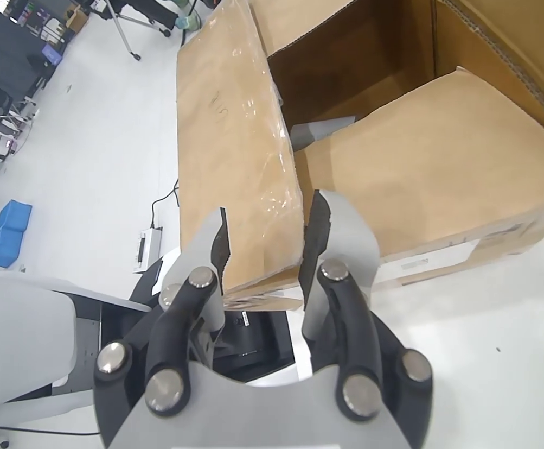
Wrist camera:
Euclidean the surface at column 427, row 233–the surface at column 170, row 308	12.5 cm
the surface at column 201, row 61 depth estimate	26.4 cm
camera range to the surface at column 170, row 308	7.6 cm
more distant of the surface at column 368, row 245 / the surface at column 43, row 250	the surface at column 43, row 250
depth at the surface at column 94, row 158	221.7 cm
